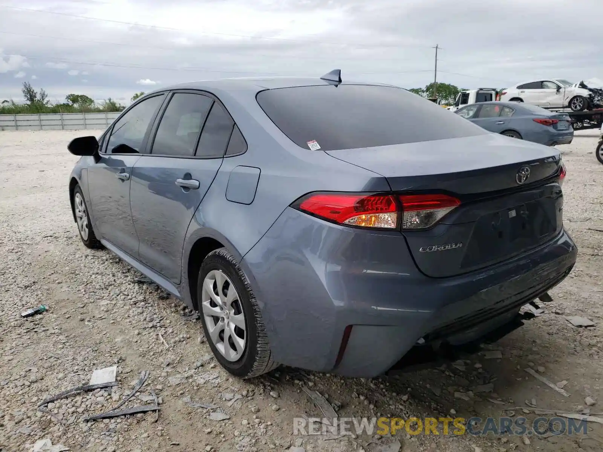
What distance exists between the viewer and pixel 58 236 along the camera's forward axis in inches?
225

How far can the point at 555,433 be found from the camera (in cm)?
219

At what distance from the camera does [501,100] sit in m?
22.2

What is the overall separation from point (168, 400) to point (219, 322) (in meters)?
0.48

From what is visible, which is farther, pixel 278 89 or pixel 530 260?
pixel 278 89

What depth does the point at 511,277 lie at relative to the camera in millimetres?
2143

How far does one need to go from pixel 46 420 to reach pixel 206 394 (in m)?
0.79

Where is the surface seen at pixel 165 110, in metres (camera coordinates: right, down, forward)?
(-0.95, -0.81, 3.34)

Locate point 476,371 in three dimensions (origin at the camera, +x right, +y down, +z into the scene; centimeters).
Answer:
(99, 83, 271)

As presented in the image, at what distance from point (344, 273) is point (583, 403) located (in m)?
1.49

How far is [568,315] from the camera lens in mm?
3324

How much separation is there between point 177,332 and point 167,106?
5.12 ft

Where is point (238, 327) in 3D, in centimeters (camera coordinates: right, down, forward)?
(-33, 54, 254)

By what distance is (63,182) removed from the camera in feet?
33.9

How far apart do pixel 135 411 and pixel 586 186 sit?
8.05 metres

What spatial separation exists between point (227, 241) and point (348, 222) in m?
0.75

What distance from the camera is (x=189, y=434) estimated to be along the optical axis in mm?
2281

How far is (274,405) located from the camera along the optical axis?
2.47m

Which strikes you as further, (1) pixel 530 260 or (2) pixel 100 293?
(2) pixel 100 293

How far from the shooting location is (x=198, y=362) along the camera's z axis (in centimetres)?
290

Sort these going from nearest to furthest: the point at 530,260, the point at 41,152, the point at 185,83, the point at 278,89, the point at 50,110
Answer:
the point at 530,260, the point at 278,89, the point at 185,83, the point at 41,152, the point at 50,110

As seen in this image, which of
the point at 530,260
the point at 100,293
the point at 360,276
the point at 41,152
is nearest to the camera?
the point at 360,276
